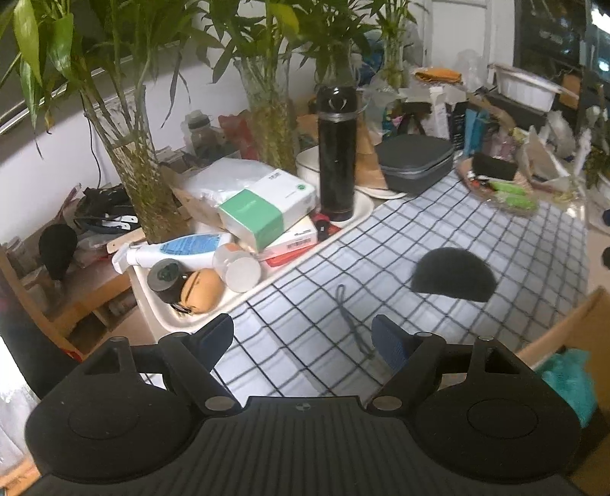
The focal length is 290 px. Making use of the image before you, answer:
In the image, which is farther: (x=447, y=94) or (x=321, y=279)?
(x=447, y=94)

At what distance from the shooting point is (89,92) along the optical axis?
25.4 cm

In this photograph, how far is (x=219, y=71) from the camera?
1.554ft

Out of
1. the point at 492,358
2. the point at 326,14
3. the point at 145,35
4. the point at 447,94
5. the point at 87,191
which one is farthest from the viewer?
the point at 447,94

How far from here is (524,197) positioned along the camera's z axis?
0.493m

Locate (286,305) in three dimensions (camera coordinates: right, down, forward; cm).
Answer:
(-2.3, 7.1, 39.0)

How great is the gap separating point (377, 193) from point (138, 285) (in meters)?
0.491

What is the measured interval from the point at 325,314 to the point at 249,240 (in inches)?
6.08

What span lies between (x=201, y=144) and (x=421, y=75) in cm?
74.9

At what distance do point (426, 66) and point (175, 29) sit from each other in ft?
4.249

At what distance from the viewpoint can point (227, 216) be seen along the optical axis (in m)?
0.417

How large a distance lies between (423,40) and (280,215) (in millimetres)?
1353

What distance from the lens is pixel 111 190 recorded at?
581 millimetres

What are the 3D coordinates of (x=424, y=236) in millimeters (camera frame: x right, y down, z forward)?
(217, -33, 473)

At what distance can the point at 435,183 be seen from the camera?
59.7cm

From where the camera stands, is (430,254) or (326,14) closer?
(430,254)

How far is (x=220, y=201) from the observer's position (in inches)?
17.62

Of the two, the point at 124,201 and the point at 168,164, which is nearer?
the point at 124,201

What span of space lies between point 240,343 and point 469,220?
474 mm

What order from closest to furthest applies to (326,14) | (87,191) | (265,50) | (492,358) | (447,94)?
(492,358) → (265,50) → (326,14) → (87,191) → (447,94)

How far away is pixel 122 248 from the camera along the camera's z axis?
0.452 meters

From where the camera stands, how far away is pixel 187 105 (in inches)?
31.46

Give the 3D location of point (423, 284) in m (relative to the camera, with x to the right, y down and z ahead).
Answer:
(0.176, 0.043, 0.385)
